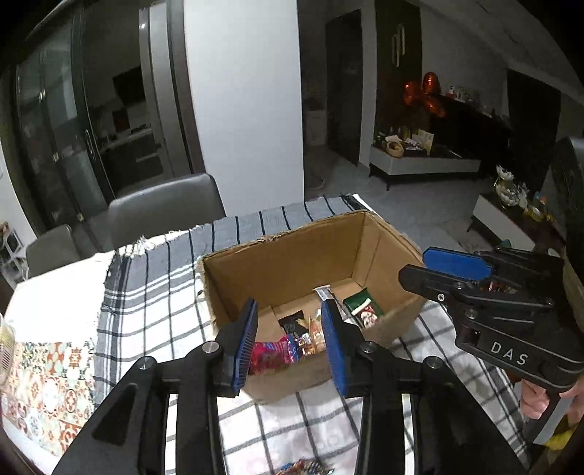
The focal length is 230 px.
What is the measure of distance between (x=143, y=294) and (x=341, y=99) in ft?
10.218

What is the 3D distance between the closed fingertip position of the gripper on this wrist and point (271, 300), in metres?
0.215

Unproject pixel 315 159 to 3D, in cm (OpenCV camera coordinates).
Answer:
(35.6, -119.7, 284.2)

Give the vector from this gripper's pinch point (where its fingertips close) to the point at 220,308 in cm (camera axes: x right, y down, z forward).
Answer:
(-8.1, 3.6, 11.8)

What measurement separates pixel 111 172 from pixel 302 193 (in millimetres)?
2931

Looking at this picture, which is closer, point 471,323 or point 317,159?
point 471,323

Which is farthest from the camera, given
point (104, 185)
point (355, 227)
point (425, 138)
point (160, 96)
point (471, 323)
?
point (425, 138)

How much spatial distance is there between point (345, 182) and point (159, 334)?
7.577 feet

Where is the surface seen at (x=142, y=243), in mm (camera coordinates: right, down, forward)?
(-395, -15, 510)

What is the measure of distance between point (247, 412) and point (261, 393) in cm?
9.6

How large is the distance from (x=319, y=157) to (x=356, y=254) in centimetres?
287.2

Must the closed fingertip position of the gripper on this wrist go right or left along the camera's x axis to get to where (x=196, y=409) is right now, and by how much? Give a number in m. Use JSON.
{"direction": "left", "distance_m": 0.027}

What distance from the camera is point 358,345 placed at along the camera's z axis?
0.081 m

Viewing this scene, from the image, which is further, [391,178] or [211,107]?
[391,178]

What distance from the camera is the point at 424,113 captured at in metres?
1.886

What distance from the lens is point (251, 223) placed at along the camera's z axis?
1.806ft

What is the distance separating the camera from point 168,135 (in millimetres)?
1121

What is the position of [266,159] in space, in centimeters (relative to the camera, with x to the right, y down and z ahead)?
(-13.3, -52.6, 125.6)

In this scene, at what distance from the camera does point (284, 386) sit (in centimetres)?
19.8

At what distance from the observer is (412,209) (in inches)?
74.21

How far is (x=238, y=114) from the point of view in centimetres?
102.7

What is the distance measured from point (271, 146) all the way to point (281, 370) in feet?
4.143

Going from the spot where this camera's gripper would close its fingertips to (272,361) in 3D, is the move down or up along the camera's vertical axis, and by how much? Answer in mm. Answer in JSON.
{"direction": "down", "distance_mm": 111}

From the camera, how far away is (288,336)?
1.001 feet

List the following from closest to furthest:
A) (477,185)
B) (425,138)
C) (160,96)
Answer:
(160,96) → (425,138) → (477,185)

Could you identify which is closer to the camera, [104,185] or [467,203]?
[104,185]

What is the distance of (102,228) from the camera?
123.6 centimetres
